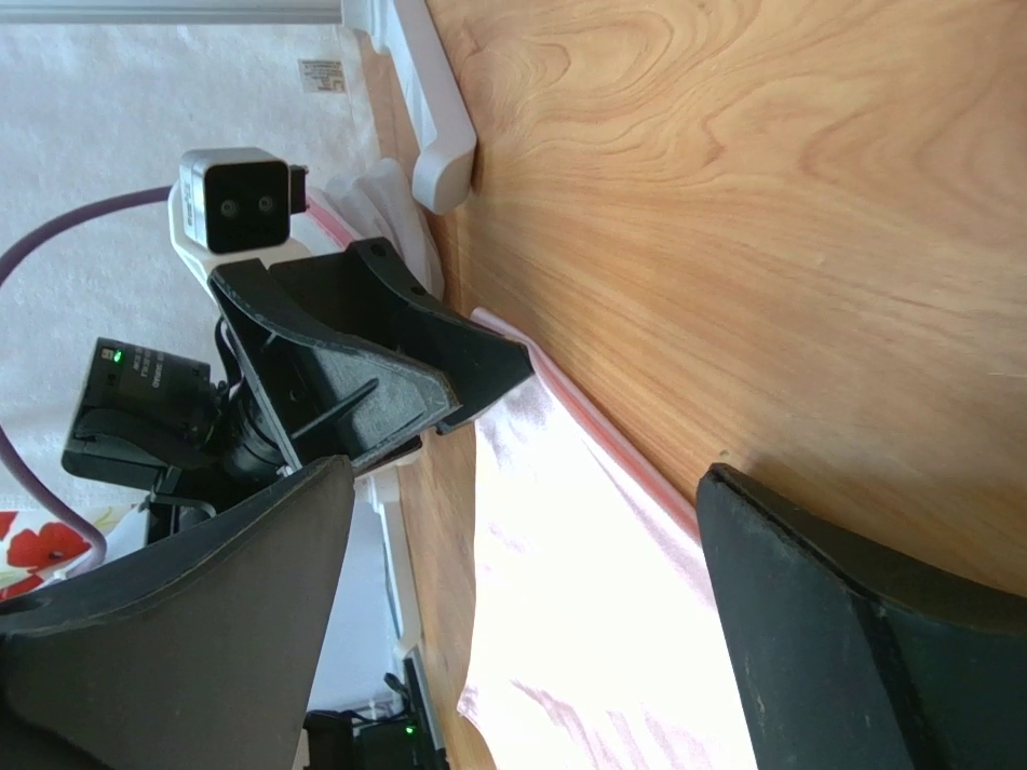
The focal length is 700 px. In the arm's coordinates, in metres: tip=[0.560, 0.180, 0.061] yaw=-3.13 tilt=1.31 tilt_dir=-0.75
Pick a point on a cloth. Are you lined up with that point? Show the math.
Cloth: pixel (599, 689)
Going straight down, the gripper lands at: (701, 448)
Gap right in the picture: about -0.068 m
Gap up in the picture: about -0.103 m
Picture right, in the arm's axes = (cos(yaw), sin(yaw)) = (cos(-3.13), sin(-3.13)) = (-1.000, -0.012)
Picture up, in the arm's axes = (-sin(yaw), cos(yaw)) = (0.012, -1.000)
Move = gap right * picture right + gap up * picture up = -0.068 * (-1.000, -0.012) + (-0.103) * (0.012, -1.000) = (0.067, 0.104) m
Target = tip + move = (0.560, 0.180) + (0.067, 0.104) = (0.627, 0.284) m
Distance to move = sqrt(0.067^2 + 0.104^2) = 0.124 m
Lined up (within 0.02 m)? 0.124 >= 0.02, so no
